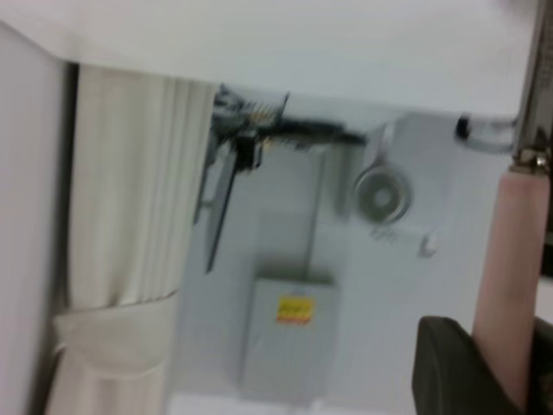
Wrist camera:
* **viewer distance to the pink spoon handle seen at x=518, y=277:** 0.1 m
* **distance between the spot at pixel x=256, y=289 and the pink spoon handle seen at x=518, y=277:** 2.8 m
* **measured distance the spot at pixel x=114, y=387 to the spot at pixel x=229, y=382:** 2.2 m
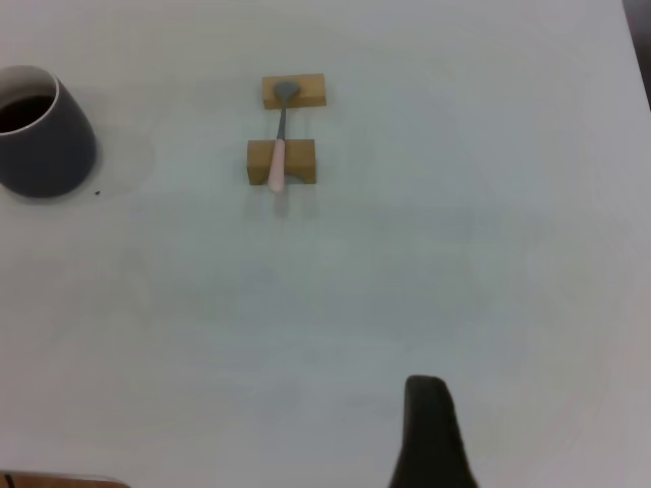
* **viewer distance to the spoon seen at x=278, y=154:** 0.5 m
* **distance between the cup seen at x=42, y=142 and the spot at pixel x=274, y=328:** 0.2 m
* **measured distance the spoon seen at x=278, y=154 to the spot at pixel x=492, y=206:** 0.2 m
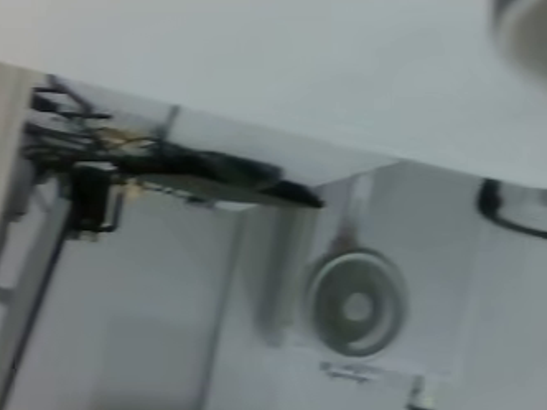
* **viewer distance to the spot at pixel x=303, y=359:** 2.8 m
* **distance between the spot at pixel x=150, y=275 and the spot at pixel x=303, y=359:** 0.5 m
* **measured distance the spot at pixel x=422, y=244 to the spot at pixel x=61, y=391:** 1.1 m
